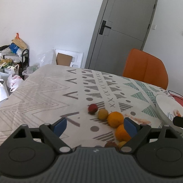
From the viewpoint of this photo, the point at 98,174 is 3.9 centimeters away.
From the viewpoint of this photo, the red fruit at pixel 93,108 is 24.5 centimeters away.
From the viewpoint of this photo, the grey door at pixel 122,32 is 141.6 centimeters away.
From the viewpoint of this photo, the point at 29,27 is 122.6 centimeters away.
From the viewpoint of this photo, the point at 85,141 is 18.3 centimeters away.
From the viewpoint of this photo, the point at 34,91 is 26.5 centimeters away.
